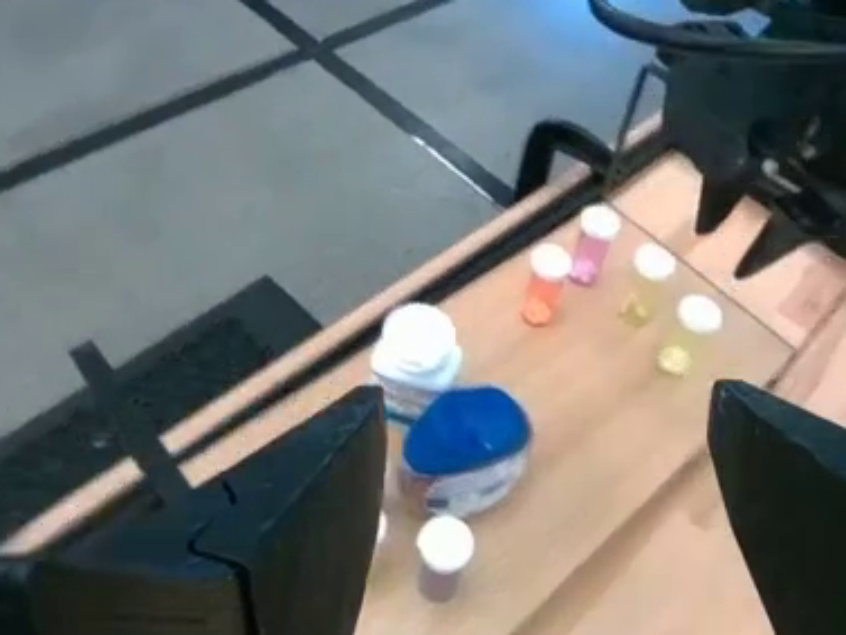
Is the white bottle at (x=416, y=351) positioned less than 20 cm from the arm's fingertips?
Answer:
no
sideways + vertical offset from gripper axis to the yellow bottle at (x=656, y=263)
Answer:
Shift 10.9 cm right and 9.8 cm down.
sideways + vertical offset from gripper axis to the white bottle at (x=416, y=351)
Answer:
Go 4.7 cm left and 11.4 cm down.
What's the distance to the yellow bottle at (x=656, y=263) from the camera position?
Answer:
It's roughly 50.1 cm from the lens.
